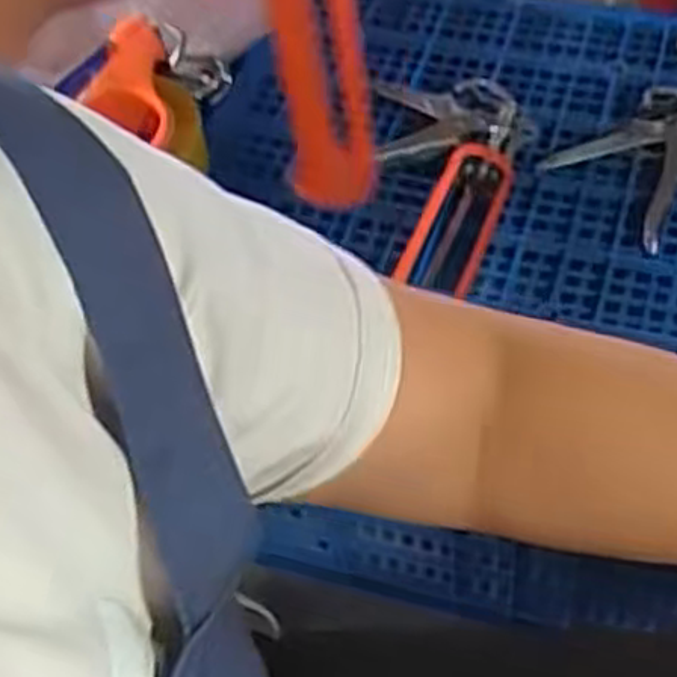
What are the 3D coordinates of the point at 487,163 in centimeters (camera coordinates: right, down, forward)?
(11.8, -13.8, 83.6)

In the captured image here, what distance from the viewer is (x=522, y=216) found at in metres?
0.868

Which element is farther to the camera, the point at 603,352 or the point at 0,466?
the point at 603,352

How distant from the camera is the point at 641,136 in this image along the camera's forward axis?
0.865m

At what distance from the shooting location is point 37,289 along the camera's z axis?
0.244 metres

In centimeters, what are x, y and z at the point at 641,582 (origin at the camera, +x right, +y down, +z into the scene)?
(26.6, 21.4, 92.1)

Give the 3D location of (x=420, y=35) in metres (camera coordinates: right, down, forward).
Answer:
(0.079, -0.291, 1.015)

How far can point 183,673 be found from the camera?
27.7cm

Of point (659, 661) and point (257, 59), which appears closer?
point (659, 661)

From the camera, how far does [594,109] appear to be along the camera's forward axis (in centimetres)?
94.4

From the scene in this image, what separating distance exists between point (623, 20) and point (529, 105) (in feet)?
0.425

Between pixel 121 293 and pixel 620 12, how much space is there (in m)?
0.842

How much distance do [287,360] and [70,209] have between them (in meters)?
0.079

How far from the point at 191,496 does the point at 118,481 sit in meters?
0.018

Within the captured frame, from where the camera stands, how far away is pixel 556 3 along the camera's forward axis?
1015mm

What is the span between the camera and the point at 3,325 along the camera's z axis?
23.8 centimetres

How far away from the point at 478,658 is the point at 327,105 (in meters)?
0.370

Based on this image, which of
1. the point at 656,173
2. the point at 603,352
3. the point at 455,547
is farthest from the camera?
the point at 455,547

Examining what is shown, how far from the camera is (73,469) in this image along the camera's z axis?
0.260 meters

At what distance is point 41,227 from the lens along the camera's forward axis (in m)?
0.246

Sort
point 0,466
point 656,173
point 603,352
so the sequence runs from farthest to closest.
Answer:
1. point 656,173
2. point 603,352
3. point 0,466

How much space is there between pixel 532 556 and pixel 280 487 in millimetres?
661
